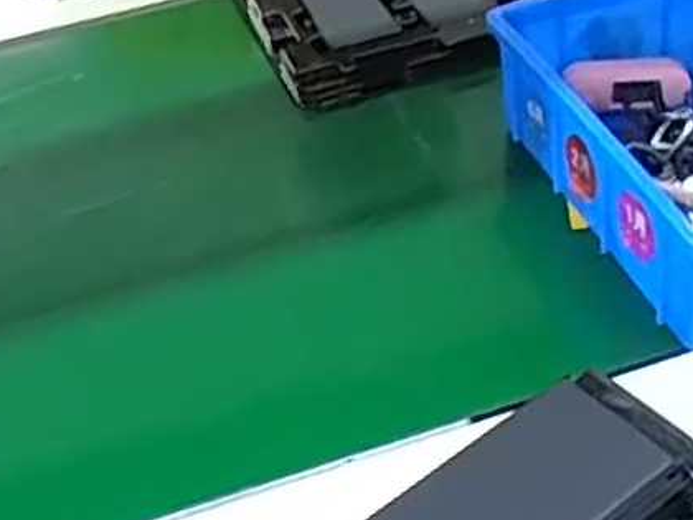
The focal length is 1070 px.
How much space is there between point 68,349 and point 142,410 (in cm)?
4.5

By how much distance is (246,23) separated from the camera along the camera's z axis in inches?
25.59

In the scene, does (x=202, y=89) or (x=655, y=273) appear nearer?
(x=655, y=273)

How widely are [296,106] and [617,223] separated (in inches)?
8.44

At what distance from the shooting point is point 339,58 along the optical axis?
589mm

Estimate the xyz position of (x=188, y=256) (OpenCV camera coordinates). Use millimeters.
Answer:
(-77, -2, 526)

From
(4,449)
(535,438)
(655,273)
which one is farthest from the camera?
(4,449)

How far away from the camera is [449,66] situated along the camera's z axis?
1.884ft

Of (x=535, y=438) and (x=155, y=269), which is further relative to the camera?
(x=155, y=269)

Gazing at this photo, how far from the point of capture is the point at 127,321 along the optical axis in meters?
0.510

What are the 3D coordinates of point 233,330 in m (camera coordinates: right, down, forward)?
(-0.054, 0.034, 0.514)

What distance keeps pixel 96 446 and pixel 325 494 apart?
0.507 feet

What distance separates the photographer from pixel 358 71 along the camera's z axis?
0.583 meters

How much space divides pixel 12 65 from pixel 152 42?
87 millimetres

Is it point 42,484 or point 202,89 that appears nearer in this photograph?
point 42,484

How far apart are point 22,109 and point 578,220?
1.075ft

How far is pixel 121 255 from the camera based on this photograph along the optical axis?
52.5 centimetres

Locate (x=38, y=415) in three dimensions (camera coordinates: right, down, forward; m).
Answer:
(-0.138, 0.070, 0.486)

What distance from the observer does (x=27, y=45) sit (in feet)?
2.203

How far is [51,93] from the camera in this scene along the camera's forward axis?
2.047 ft

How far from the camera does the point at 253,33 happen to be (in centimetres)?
64.0

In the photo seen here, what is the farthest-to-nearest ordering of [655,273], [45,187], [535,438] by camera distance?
[45,187] → [655,273] → [535,438]
